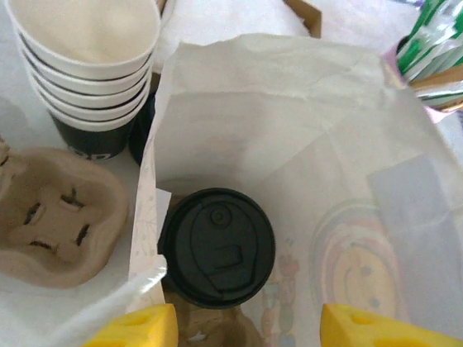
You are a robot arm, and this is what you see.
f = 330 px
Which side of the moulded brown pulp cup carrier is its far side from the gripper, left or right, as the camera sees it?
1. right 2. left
2
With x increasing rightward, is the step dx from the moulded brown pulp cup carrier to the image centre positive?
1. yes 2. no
1
